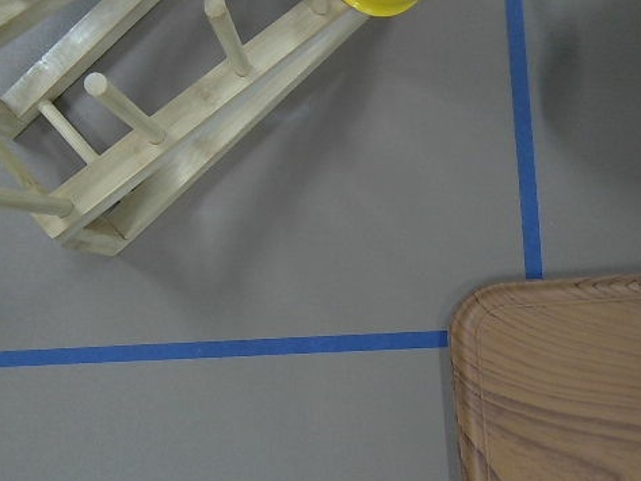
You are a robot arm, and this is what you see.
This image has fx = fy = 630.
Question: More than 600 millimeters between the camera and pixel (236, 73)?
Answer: no

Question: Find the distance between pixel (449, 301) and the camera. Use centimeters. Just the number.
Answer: 38.6

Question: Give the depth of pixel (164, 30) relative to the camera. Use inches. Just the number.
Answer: 16.1

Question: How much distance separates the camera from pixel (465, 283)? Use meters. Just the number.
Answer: 0.387

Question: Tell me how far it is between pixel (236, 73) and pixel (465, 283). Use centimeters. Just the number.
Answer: 18.3

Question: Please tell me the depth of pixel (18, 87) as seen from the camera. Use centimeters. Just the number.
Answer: 39.3

